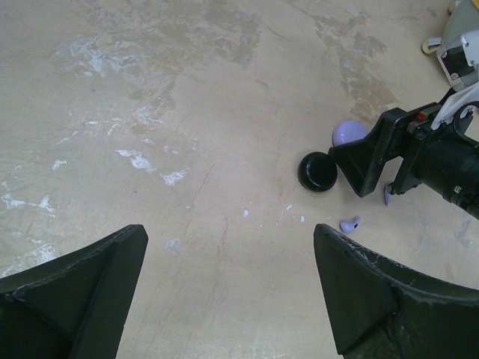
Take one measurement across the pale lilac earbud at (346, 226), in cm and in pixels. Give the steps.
Actual span ≈ 2.3 cm
Opposite edges: (340, 228), (358, 223)
Apparent span = √((358 − 340)² + (228 − 223)²) = 19 px
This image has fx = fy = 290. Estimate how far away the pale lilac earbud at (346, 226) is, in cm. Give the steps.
Distance = focal length × actual span / apparent span = 290 × 2.3 / 19 = 35.1 cm
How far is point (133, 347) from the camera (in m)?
0.266
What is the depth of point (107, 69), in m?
0.304
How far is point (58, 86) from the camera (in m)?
0.286
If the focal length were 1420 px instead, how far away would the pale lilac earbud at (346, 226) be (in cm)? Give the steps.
Distance = focal length × actual span / apparent span = 1420 × 2.3 / 19 = 171.9 cm
